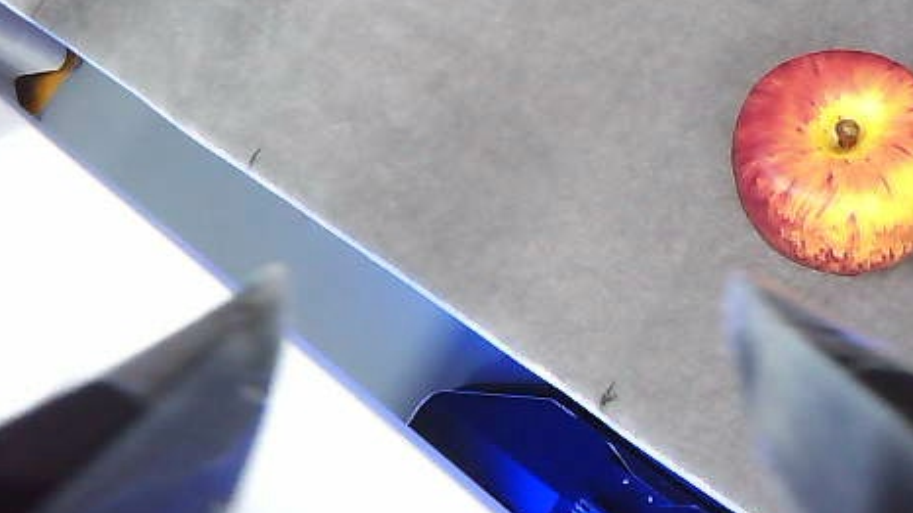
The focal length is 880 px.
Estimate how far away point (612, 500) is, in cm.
93.9
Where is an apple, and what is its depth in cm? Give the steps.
Location: (841, 149)
Edges: (843, 49), (843, 273)
Size in the image = 273 - 49 = 224 px
Physical size: about 7.2 cm
Distance = focal length * physical size / size in the image = 880 * 7.2 / 224 = 28.3 cm
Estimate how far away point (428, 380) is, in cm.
120.6
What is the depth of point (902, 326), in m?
0.308
